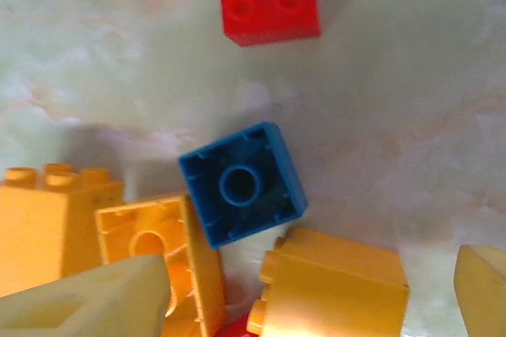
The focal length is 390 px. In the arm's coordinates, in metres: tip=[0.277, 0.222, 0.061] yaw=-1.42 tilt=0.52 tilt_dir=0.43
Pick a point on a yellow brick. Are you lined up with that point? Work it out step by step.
Yellow brick: pixel (331, 290)
Where the gripper would land: (326, 235)
Error right in the image ≈ 0.003 m
Error up in the image ≈ -0.013 m
Image right, in the arm's axes = (cos(yaw), sin(yaw)) = (cos(-1.42), sin(-1.42)) = (0.150, -0.989)
Image up, in the arm's axes = (-sin(yaw), cos(yaw)) = (0.989, 0.150)
Move = error right · image right + error up · image up = 0.003 · (0.150, -0.989) + (-0.013) · (0.989, 0.150) = (-0.012, -0.005) m
New position = tip + move = (0.277, 0.222) + (-0.012, -0.005) = (0.265, 0.217) m
Length of the move = √((-0.012)² + (-0.005)²) = 0.013 m
Lined up (within 0.02 m)? 0.013 < 0.02, so yes
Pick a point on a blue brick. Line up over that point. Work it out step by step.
Blue brick: pixel (243, 185)
Where the gripper would land: (326, 235)
Error right in the image ≈ -0.028 m
Error up in the image ≈ 0.015 m
Image right, in the arm's axes = (cos(yaw), sin(yaw)) = (cos(-1.42), sin(-1.42)) = (0.150, -0.989)
Image up, in the arm's axes = (-sin(yaw), cos(yaw)) = (0.989, 0.150)
Move = error right · image right + error up · image up = -0.028 · (0.150, -0.989) + 0.015 · (0.989, 0.150) = (0.011, 0.030) m
New position = tip + move = (0.277, 0.222) + (0.011, 0.030) = (0.288, 0.252) m
Length of the move = √(0.011² + 0.030²) = 0.032 m
Lined up before moving (within 0.02 m)? 0.032 ≥ 0.02, so no
